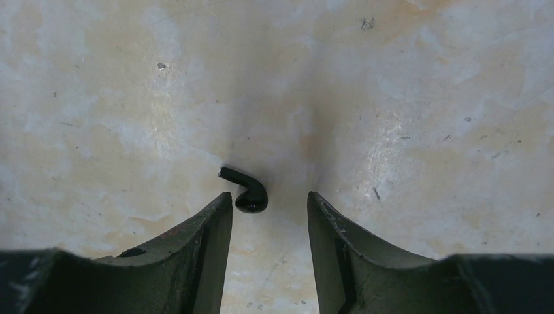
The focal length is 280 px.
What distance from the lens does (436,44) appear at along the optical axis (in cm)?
12.6

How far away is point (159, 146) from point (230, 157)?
4.0 centimetres

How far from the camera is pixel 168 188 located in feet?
0.530

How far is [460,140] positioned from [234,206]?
0.123m

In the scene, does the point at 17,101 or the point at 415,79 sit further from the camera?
the point at 17,101

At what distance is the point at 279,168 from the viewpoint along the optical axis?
15.1 centimetres

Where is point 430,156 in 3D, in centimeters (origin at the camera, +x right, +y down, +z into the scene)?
(7.8, -0.1, 14.2)

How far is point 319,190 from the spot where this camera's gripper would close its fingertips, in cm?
2.7

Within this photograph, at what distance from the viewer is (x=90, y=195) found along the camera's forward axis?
0.168 m

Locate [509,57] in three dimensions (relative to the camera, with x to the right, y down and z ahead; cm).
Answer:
(10.4, -4.5, 12.5)

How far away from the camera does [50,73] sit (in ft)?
0.484

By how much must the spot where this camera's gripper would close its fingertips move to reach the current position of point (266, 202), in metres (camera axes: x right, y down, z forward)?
(-0.002, 0.004, 0.008)

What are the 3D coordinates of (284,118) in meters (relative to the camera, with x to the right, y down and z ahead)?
(0.004, -0.021, 0.143)

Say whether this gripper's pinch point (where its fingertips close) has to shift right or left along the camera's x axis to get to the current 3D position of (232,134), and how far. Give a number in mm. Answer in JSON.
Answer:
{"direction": "left", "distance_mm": 19}

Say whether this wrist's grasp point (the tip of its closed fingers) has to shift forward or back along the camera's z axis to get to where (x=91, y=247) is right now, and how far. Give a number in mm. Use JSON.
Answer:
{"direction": "forward", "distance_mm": 32}

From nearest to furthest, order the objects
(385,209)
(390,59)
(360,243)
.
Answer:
(360,243) < (390,59) < (385,209)

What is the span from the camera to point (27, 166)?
16.6cm

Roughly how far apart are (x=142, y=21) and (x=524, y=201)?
0.212 metres

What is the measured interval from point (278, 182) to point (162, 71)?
0.082 meters

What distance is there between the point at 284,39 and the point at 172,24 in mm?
54

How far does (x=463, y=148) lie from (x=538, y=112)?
3.5 cm

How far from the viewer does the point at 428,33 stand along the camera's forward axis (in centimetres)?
12.5

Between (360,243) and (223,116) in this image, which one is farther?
(223,116)

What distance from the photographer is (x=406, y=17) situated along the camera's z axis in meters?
0.124

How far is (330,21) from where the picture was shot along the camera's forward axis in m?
0.127

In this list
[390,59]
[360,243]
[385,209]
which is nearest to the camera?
[360,243]

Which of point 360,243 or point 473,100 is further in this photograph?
point 473,100
